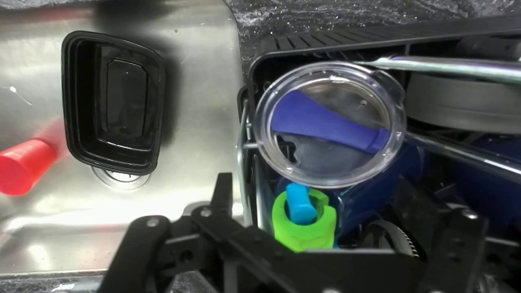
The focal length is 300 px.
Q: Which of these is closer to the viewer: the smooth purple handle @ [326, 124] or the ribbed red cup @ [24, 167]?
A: the smooth purple handle
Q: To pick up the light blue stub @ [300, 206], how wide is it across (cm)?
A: around 1.4 cm
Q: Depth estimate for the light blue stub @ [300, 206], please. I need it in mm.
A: around 161 mm
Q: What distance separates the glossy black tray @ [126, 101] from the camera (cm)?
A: around 51.6 cm
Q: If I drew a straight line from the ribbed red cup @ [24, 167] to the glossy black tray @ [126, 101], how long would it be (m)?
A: around 0.192 m
